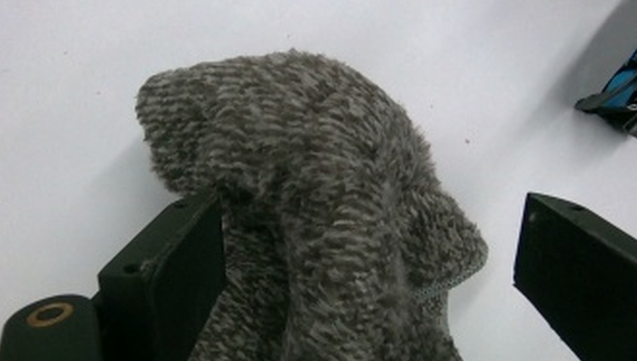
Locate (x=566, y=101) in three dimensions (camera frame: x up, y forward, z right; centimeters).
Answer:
(3.8, 19.6, 11.9)

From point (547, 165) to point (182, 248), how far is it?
0.171 meters

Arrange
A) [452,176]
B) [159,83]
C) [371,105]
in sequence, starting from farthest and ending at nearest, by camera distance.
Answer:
[452,176] > [159,83] > [371,105]

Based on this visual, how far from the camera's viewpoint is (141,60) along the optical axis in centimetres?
19.4

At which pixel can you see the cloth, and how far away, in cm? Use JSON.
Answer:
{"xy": [331, 248], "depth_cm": 9.5}

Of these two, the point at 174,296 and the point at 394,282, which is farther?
the point at 394,282

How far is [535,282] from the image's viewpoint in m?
0.092

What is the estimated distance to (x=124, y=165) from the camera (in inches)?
7.16

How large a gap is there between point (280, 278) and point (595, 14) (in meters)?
0.205

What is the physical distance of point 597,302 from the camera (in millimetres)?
74

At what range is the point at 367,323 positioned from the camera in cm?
9.1

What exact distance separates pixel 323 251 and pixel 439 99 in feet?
0.411

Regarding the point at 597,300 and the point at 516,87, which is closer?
the point at 597,300

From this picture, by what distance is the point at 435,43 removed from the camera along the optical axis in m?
0.202

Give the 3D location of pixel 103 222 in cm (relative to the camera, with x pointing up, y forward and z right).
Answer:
(-1.8, 17.6, -8.9)

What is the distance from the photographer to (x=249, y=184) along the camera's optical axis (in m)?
0.105

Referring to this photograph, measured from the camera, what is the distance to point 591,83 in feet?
0.651

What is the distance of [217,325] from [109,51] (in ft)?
0.441
